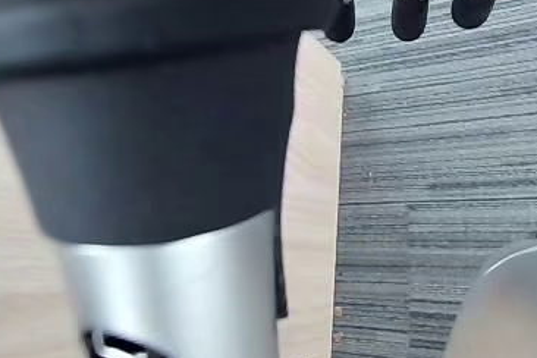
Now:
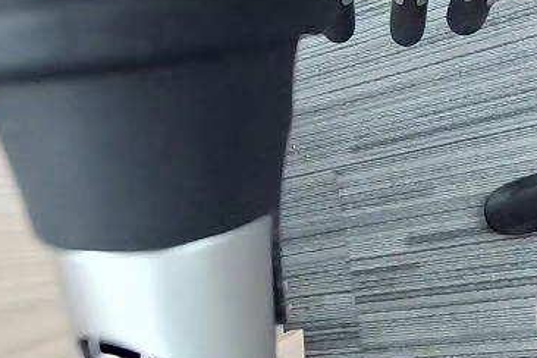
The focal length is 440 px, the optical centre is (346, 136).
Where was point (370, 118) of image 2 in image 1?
[452, 158]
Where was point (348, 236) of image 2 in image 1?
[411, 275]
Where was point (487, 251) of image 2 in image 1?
out of view
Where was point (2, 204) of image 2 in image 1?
hidden
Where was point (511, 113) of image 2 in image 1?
out of view
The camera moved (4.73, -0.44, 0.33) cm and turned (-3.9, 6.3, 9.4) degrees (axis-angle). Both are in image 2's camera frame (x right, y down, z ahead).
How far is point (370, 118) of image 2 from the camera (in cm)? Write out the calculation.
Same point in image 1: (452, 158)
Lens distortion: small
With the camera's turn undone = (452, 158) rotated by (3.9, -6.3, -9.4) degrees = (402, 115)
Shift in x = 402 - 370 = 32 px
Pixels from centre = 402 - 346 = 56 px
Depth = (focal length × move right - pixels from centre × move ahead) / shift = (440 × 4.73 - 56 × 0.33) / 32 = (2081.2 - 18.48) / 32 = 2062.72 / 32 = 64.5 cm
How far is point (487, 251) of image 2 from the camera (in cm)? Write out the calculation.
Same point in image 1: out of view, so can't triangulate
Depth ≈ 56.2 cm
